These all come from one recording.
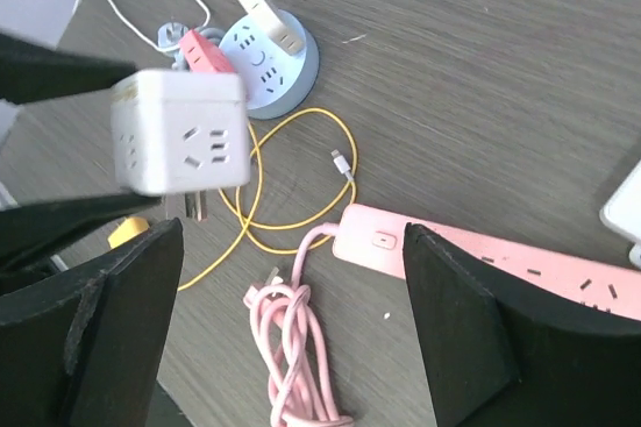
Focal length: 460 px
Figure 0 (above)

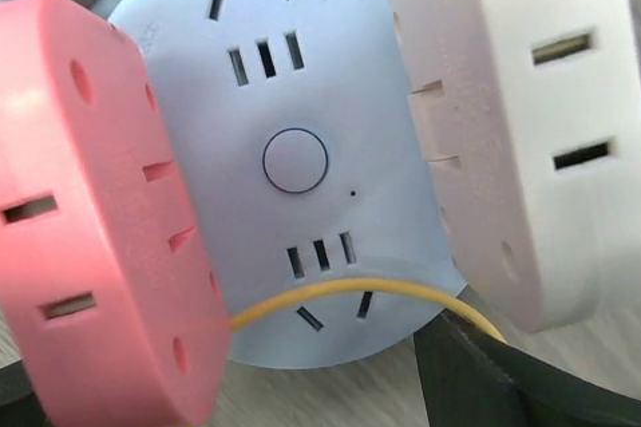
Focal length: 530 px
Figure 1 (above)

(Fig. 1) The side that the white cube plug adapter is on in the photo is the right.
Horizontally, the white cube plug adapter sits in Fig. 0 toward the left.
